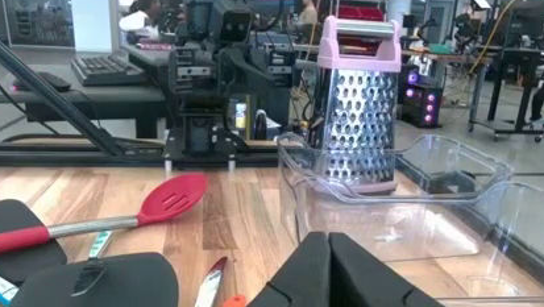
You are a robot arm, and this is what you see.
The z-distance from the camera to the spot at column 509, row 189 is 508 mm.
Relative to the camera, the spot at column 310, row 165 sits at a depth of 663 mm.
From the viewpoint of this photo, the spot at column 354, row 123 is 624 mm away.
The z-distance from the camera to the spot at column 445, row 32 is 4924 mm.
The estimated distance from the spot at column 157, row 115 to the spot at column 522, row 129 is 4792 mm.
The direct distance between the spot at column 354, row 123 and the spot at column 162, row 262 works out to 363 mm.
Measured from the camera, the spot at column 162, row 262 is 368 mm away.
